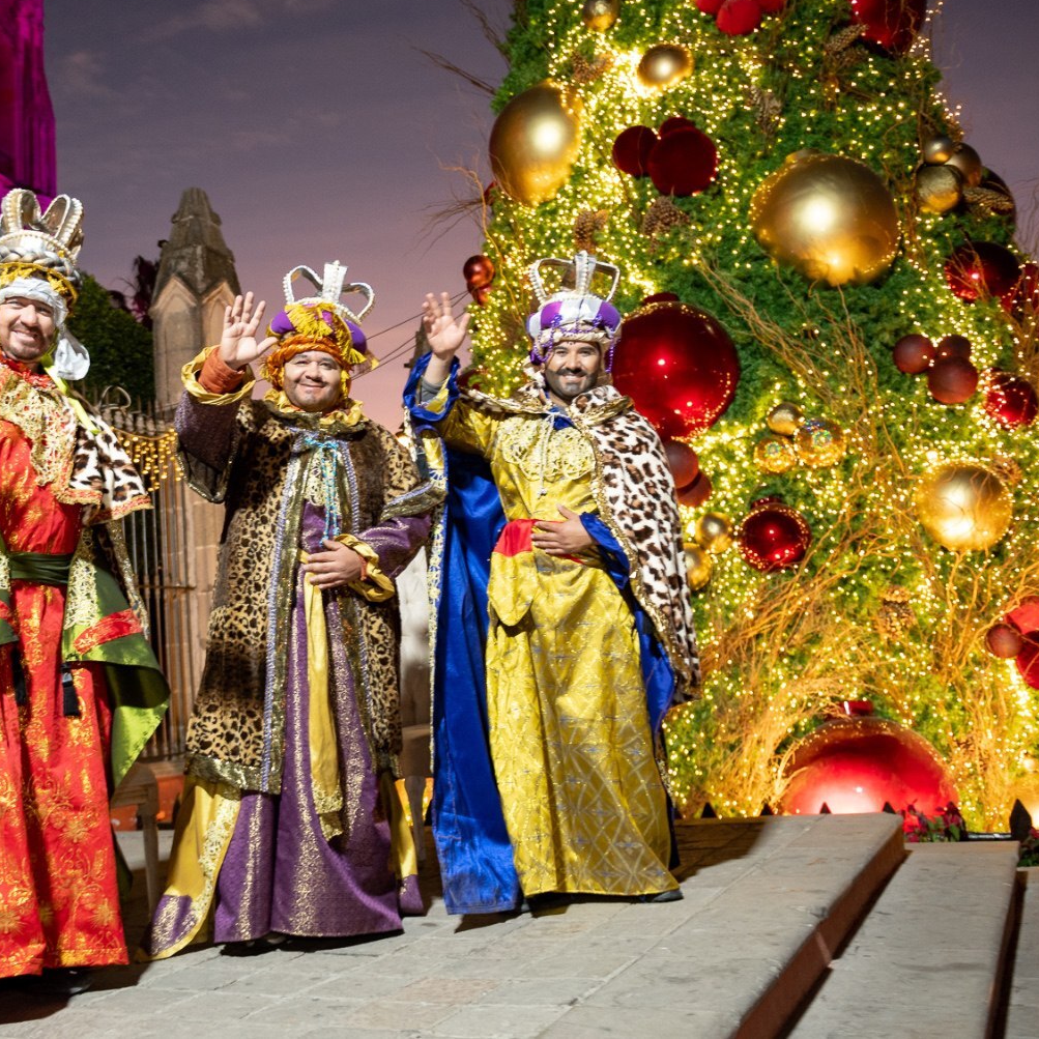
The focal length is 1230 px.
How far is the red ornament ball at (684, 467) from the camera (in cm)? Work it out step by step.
Edge pixels: (676, 439), (689, 486)
Physical span ≈ 28.1 cm
Span in the image = √((689 - 676)² + (486 - 439)²) = 49 px
Depth = focal length × physical span / span in the image = 1230 × 28.1 / 49 = 705.4 cm
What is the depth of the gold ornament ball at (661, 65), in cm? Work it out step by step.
Edge pixels: (637, 66), (693, 66)
Physical span ≈ 35.7 cm
Span in the image = 693 - 637 = 56 px
Depth = focal length × physical span / span in the image = 1230 × 35.7 / 56 = 784.1 cm
